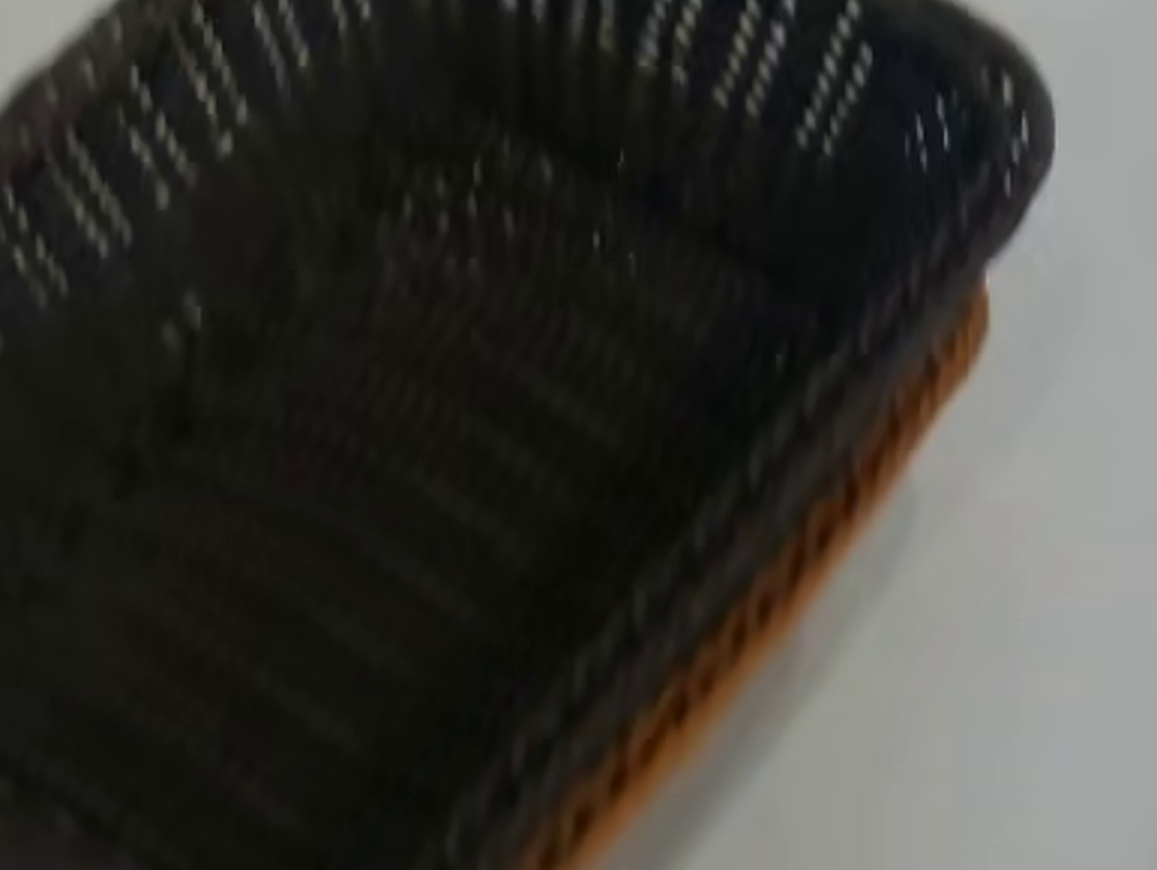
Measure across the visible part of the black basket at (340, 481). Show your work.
Real span ~ 23.6 cm
Opposite edges: (15, 94), (714, 694)
Apparent span = sqrt((714 - 15)**2 + (694 - 94)**2) = 921 px
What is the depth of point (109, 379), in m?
0.519
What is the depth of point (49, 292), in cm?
49.1
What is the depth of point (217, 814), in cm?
48.1
